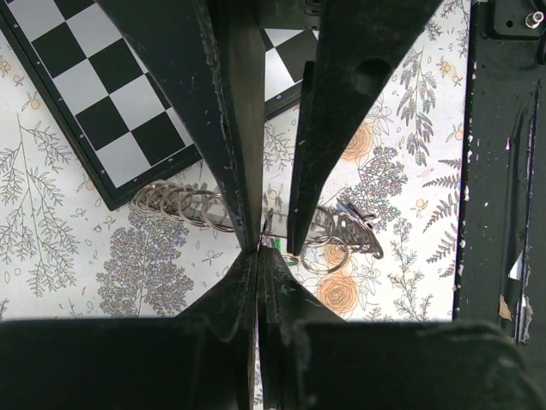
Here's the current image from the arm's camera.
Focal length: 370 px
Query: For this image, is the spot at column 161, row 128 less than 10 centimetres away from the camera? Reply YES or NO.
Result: NO.
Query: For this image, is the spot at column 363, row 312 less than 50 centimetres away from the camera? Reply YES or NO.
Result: YES.
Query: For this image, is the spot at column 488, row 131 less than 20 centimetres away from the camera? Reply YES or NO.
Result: NO.
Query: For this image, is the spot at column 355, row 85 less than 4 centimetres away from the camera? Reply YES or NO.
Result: NO.
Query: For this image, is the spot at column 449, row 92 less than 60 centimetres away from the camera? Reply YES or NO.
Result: YES.
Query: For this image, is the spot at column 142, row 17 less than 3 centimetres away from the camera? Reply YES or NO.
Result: NO.
